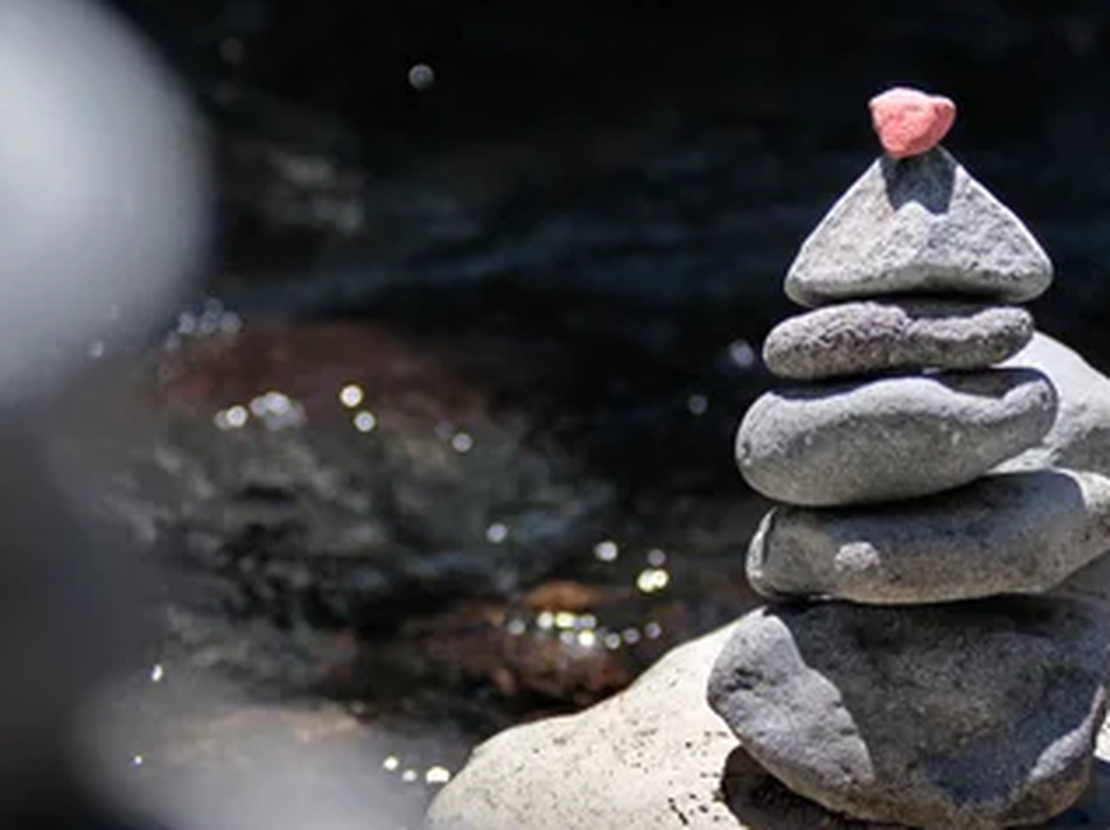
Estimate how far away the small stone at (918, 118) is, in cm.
470.5
